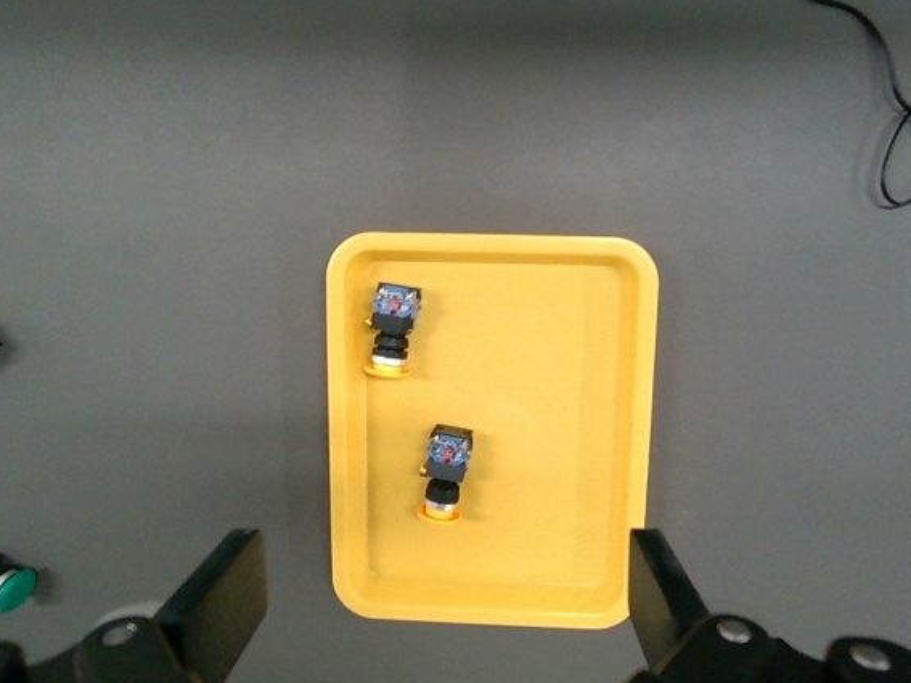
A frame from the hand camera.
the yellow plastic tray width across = 26 cm.
